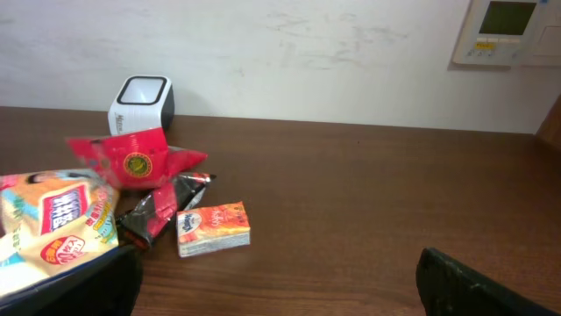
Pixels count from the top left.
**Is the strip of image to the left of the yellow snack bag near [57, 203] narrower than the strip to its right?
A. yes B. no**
A

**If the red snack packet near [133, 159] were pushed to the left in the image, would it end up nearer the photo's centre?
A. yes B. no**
B

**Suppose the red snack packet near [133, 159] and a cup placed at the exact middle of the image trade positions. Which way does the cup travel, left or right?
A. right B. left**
B

